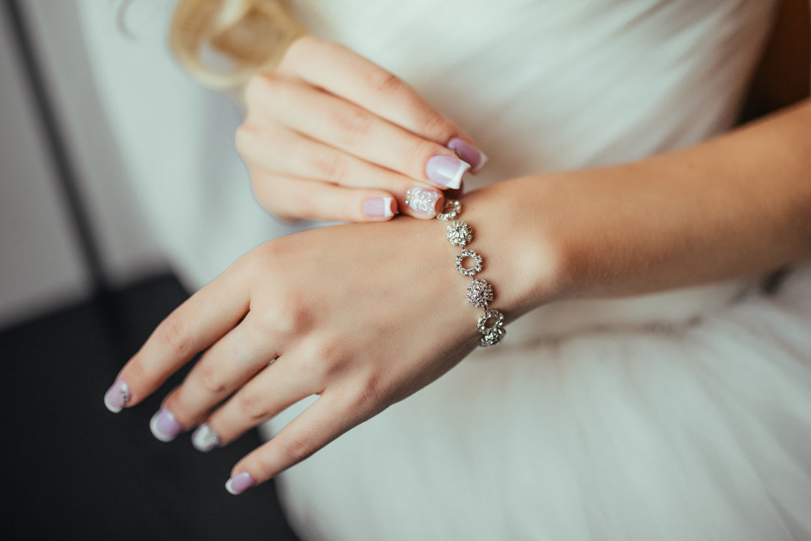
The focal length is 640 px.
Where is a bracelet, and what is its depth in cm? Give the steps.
Position in the image: (475, 287)
Endpoints: (447, 200), (497, 342)
Size in the image = √((497 - 447)² + (342 - 200)²) = 151 px
Physical size ≈ 6.2 cm
Depth = focal length × physical size / size in the image = 640 × 6.2 / 151 = 26.3 cm
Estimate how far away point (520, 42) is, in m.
0.301
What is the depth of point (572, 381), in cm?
32.2
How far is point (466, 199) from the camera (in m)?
0.278
